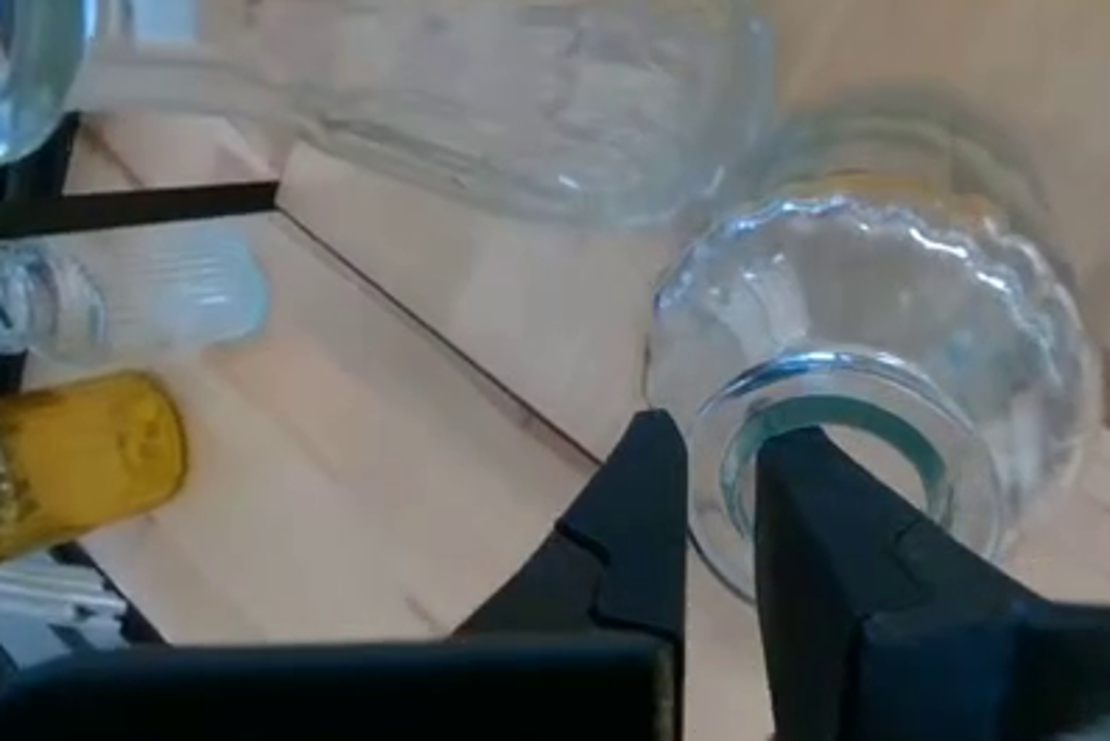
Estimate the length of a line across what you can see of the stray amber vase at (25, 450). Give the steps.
True size: about 5.9 cm
Edges: (8, 396), (54, 543)
Size in the image = sqrt((54 - 8)^2 + (543 - 396)^2) = 154 px
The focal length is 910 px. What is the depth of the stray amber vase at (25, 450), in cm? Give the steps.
Distance = focal length * true size / size in the image = 910 * 5.9 / 154 = 34.9 cm
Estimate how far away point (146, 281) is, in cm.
31.8
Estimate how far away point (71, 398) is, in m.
0.36
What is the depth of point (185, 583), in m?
0.40
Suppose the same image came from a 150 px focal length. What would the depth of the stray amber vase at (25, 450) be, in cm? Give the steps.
Distance = focal length * true size / size in the image = 150 * 5.9 / 154 = 5.7 cm
